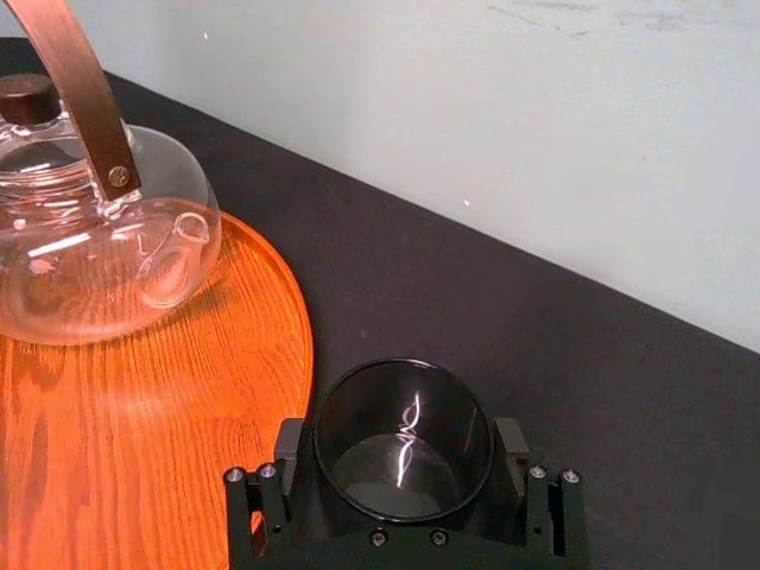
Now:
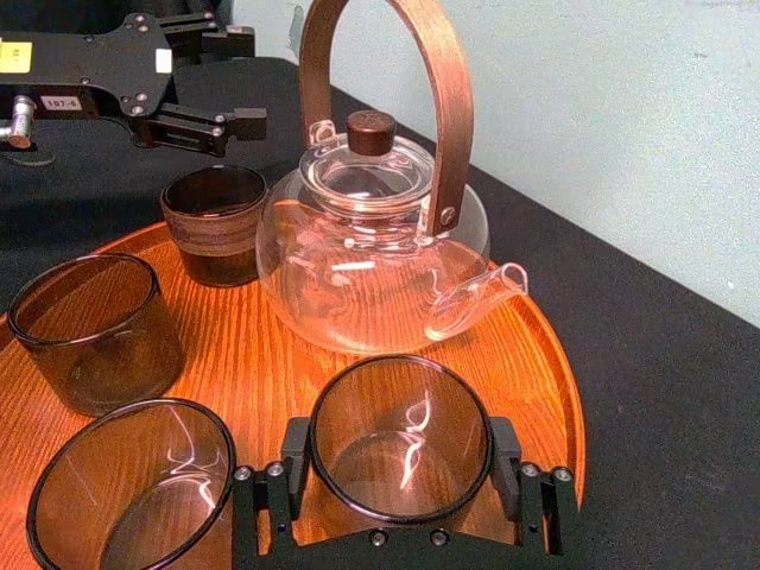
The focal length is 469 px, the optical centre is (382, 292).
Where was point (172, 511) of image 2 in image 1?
out of view
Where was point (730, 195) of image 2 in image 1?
[441, 119]
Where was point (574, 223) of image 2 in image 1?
[336, 169]
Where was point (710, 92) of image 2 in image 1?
[400, 23]
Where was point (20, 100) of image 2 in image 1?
out of view
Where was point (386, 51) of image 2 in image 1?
[128, 14]
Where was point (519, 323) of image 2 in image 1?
[271, 274]
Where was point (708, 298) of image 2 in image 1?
[453, 218]
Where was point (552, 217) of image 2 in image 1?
[316, 167]
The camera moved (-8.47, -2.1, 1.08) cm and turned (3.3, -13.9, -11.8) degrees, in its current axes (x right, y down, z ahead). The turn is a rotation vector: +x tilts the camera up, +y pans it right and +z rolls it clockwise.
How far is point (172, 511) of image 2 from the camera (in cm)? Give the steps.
Match in image 1: out of view, so can't triangulate
Estimated depth ≈ 20.7 cm
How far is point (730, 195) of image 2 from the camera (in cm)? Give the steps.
Match in image 1: (441, 119)
Lens distortion: small
With the camera's turn undone = (441, 119) rotated by (-3.3, 13.9, 11.8) degrees = (594, 166)
Parallax in x = 594 - 730 = -136 px
Pixels from centre = 594 - 382 = 212 px
Depth = (focal length × move right - pixels from centre × move ahead) / parallax = (469 × (-8.47) - 212 × 1.08) / (-136) = (-3972.43 - 228.96) / (-136) = -4201.39 / (-136) = 30.9 cm
